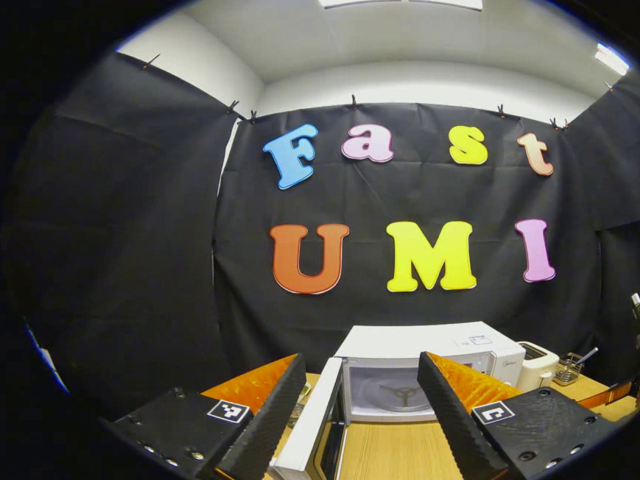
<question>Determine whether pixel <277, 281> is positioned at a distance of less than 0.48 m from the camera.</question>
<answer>No</answer>
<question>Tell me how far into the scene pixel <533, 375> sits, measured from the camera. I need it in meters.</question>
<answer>Approximately 0.273 m</answer>
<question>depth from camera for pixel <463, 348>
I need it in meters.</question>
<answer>Approximately 0.364 m</answer>
